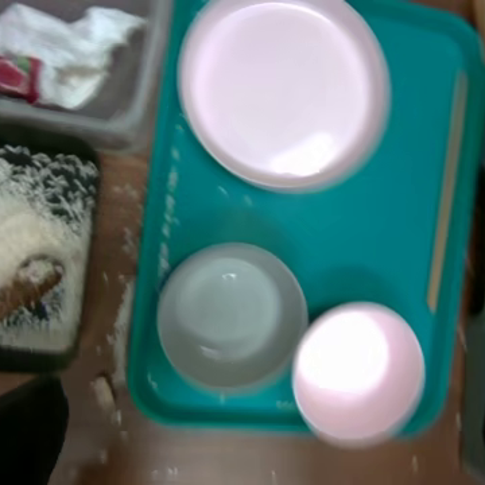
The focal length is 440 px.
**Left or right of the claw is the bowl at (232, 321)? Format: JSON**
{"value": "left"}

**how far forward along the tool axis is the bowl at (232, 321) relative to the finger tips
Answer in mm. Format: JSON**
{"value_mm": 256}

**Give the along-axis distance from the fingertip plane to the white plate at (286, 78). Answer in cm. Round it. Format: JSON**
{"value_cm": 35}

